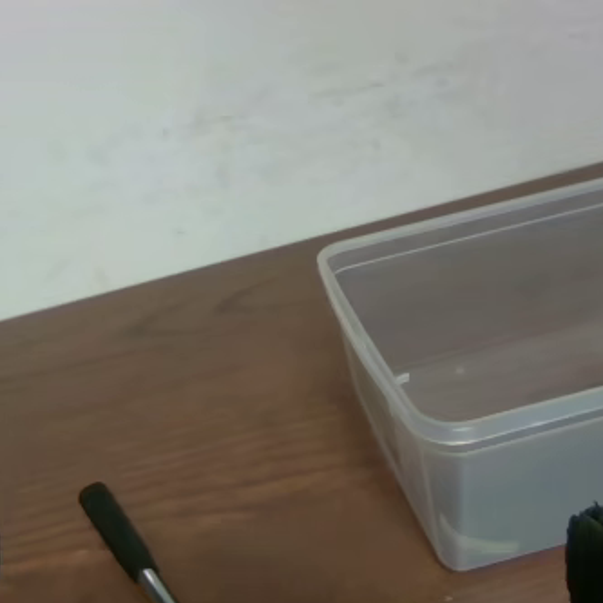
What's the horizontal offset of the black-handled screwdriver at column 100, row 506 from the tool tip in this view? Round it.
Answer: left: 11 centimetres
Forward distance along the gripper's pointing direction, fingertips to the black-handled screwdriver at column 100, row 506? Round it.
Answer: 19 centimetres
